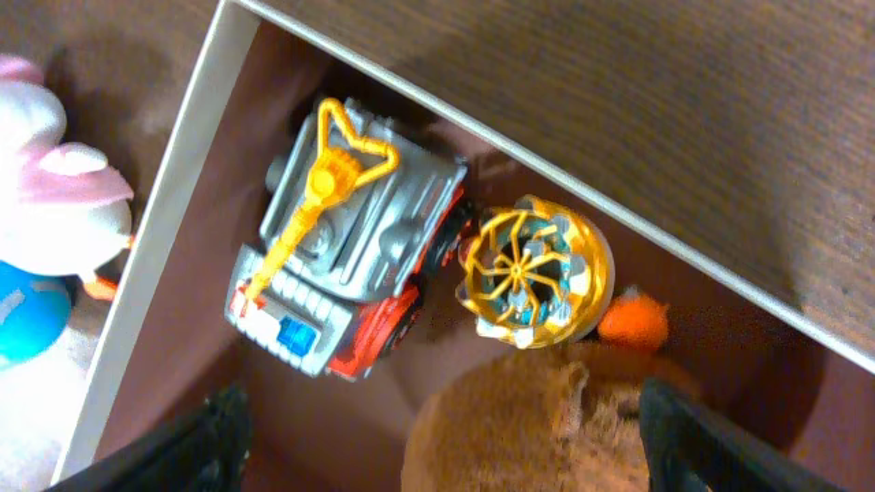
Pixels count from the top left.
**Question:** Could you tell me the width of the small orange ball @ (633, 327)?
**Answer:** Looks like 2.1 centimeters.

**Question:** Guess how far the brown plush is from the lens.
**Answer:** Approximately 13.6 centimeters.

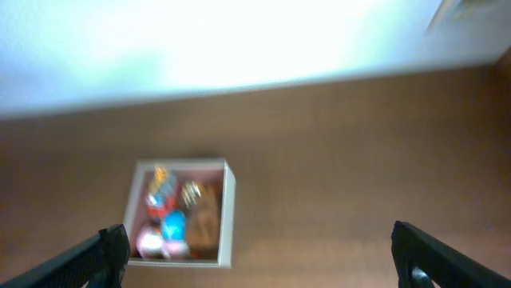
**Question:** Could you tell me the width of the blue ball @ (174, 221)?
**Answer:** Looks like 4.5 centimeters.

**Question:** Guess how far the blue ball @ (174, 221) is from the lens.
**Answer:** Approximately 51.6 centimeters.

